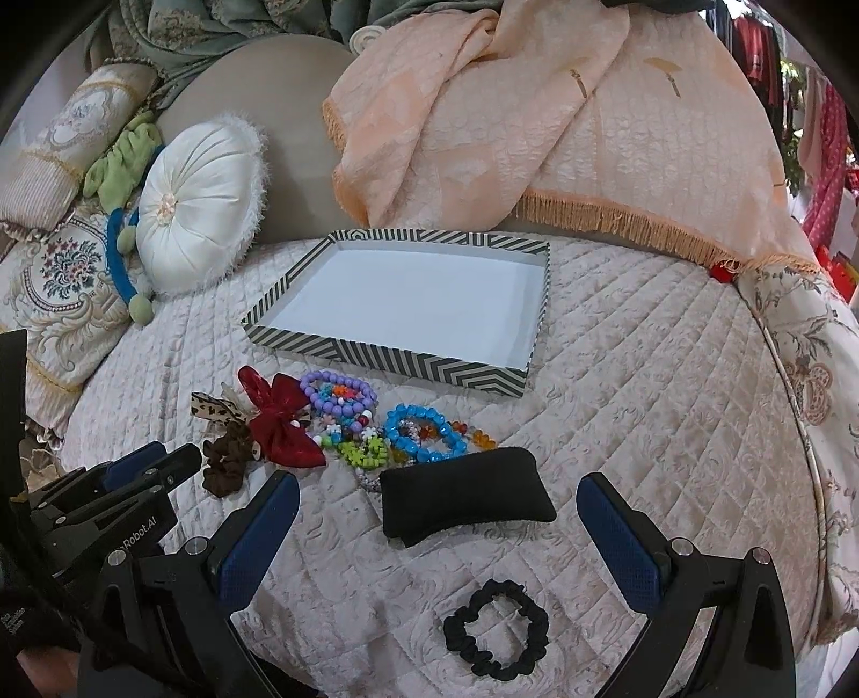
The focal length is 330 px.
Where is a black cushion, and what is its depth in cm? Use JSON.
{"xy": [465, 497], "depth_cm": 19.0}
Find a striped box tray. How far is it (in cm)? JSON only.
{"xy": [376, 355], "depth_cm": 29.6}
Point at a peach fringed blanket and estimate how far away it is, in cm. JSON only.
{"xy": [537, 124], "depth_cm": 33.6}
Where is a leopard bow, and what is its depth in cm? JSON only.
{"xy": [216, 408], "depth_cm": 26.9}
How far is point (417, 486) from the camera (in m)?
0.197
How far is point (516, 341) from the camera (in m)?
0.319
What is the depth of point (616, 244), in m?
0.441
